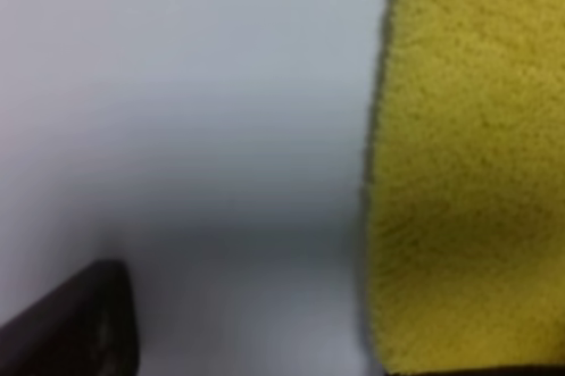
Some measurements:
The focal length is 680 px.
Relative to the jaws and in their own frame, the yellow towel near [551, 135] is 2.5 centimeters right, 3.2 centimeters up and 0.1 centimeters forward.
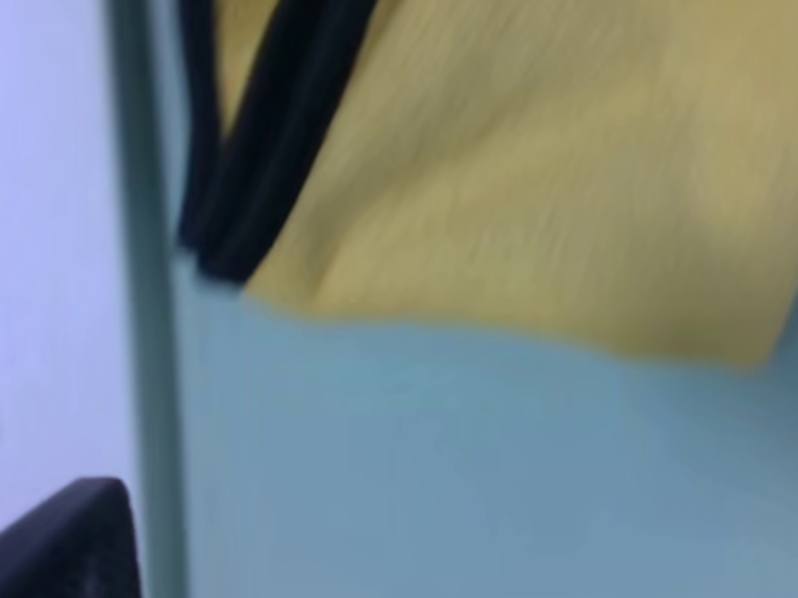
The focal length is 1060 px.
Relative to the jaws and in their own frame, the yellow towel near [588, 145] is 1.8 centimeters right, 0.6 centimeters up and 15.3 centimeters forward.
